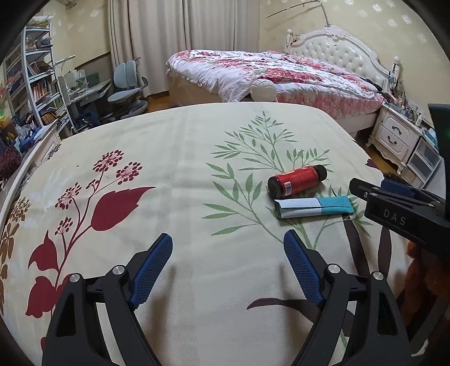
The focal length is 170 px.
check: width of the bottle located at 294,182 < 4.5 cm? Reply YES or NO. YES
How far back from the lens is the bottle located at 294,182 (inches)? 6.0 in
